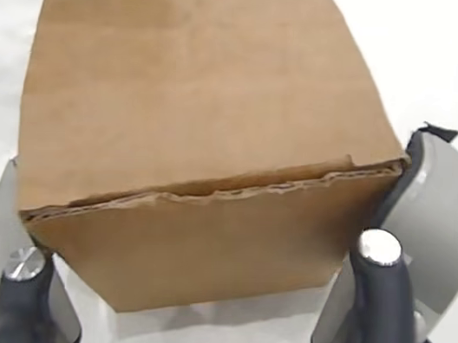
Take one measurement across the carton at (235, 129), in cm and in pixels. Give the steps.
Physical size ≈ 7.9 cm
Endpoints: (18, 151), (386, 114)
Size in pixels = √((386 - 18)² + (151 - 114)²) = 370 px
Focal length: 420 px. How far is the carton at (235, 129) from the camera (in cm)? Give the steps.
Distance = focal length × physical size / size in pixels = 420 × 7.9 / 370 = 9.0 cm
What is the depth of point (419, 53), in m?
0.218
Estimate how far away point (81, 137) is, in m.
0.090
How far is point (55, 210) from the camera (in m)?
0.084
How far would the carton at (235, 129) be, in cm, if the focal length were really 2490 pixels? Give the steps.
Distance = focal length × physical size / size in pixels = 2490 × 7.9 / 370 = 53.2 cm
